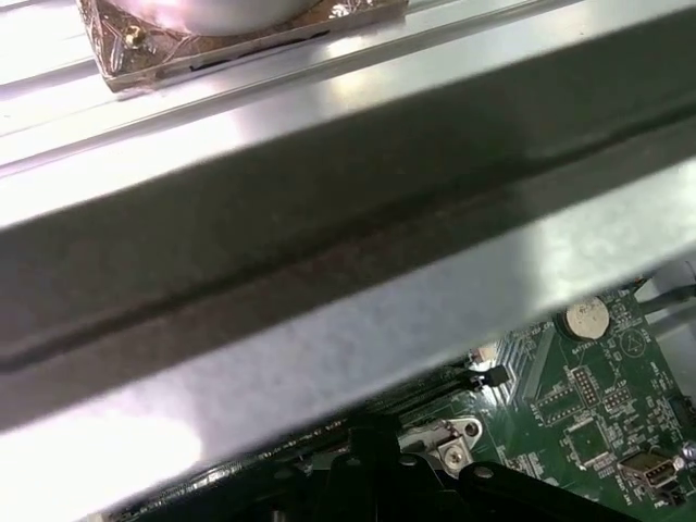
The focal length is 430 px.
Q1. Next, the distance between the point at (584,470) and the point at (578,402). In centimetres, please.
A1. 2.8 centimetres

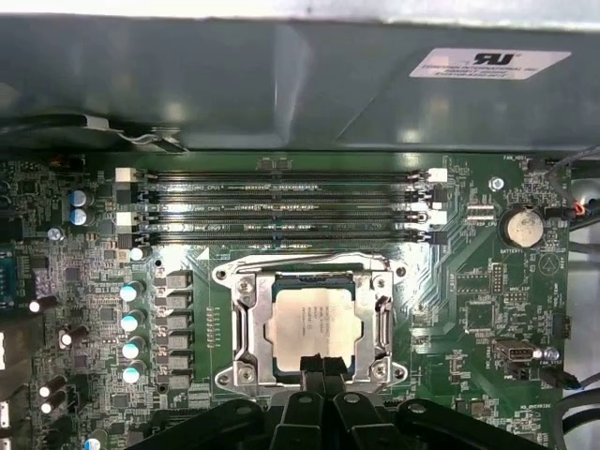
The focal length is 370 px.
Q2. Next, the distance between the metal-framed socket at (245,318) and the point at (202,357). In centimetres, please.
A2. 3.2 centimetres

